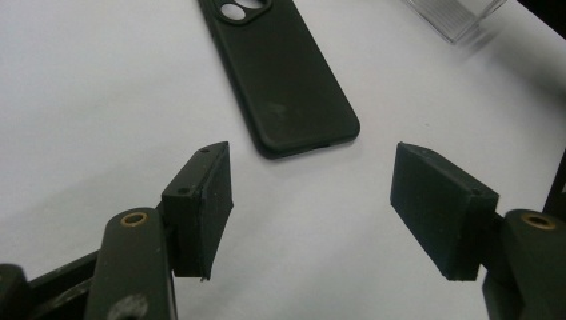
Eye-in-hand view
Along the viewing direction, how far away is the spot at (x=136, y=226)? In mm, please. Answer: 65 mm
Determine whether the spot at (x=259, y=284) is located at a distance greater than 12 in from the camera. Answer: nope
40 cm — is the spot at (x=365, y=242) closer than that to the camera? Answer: yep
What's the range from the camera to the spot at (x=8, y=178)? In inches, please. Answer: 5.1 in
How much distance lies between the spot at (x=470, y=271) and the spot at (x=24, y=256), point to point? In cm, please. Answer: 16.2 cm
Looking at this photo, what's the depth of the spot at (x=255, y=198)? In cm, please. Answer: 16.2 cm
